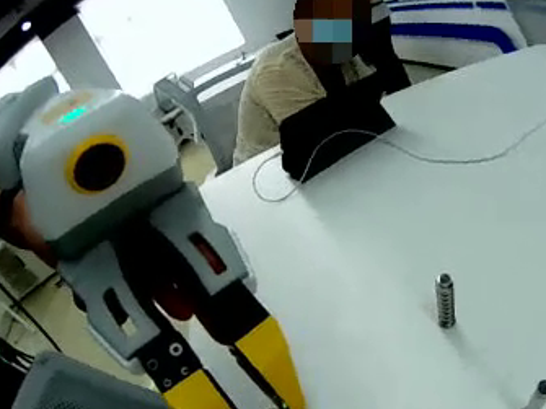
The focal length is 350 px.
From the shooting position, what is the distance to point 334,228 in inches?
17.37

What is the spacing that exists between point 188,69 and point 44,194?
14.757ft

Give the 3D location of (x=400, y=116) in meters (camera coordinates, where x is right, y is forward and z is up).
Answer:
(0.253, 0.648, 0.185)

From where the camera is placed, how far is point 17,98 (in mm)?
119

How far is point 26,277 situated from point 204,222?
396.2 centimetres

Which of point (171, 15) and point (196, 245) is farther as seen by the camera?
point (171, 15)

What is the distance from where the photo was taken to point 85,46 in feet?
11.925

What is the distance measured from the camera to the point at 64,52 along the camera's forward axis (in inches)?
140.21

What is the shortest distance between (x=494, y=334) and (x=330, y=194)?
1.068ft

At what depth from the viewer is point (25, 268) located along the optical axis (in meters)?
2.993

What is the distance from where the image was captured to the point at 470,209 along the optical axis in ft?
1.182

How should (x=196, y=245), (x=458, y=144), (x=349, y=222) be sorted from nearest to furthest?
(x=196, y=245)
(x=349, y=222)
(x=458, y=144)

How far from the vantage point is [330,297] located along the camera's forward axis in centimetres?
34.6

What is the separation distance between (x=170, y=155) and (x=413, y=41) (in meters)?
3.824

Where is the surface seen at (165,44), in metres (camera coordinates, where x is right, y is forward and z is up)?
(-1.353, 3.926, 2.093)

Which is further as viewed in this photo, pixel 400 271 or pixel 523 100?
pixel 523 100

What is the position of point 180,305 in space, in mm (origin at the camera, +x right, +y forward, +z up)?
(-49, 169, -52)

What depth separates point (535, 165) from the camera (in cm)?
36.9

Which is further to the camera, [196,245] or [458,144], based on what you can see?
[458,144]

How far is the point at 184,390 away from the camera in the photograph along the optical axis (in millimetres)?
118

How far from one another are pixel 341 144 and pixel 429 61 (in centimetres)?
325.1

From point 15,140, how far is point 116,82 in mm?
4551

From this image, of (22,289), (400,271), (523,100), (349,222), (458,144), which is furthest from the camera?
(22,289)
